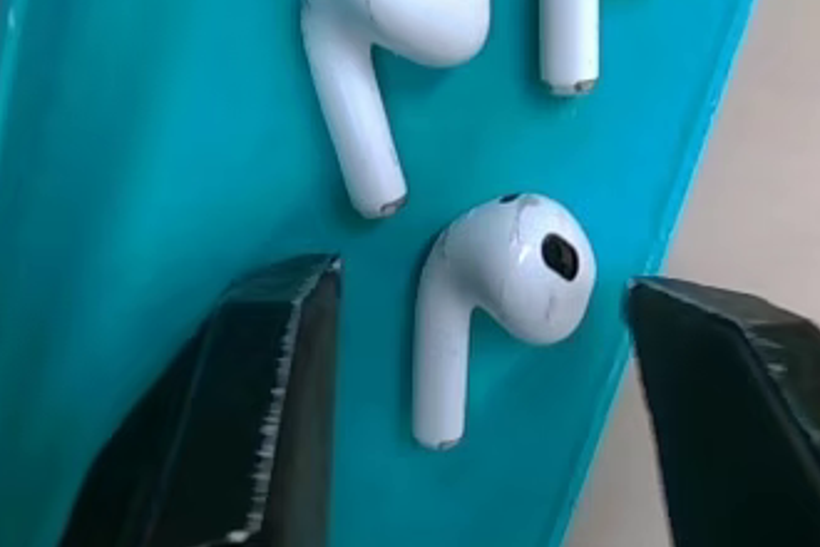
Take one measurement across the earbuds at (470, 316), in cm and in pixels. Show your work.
Physical size ≈ 2.4 cm
Opposite edges: (413, 370), (575, 219)
Size in pixels = √((575 - 413)² + (370 - 219)²) = 221 px
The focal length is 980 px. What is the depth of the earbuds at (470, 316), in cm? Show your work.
Depth = focal length · physical size / size in pixels = 980 · 2.4 / 221 = 10.6 cm
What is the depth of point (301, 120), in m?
0.098
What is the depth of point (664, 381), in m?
0.099
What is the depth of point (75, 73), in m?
0.088
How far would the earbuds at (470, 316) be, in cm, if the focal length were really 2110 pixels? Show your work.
Depth = focal length · physical size / size in pixels = 2110 · 2.4 / 221 = 22.9 cm
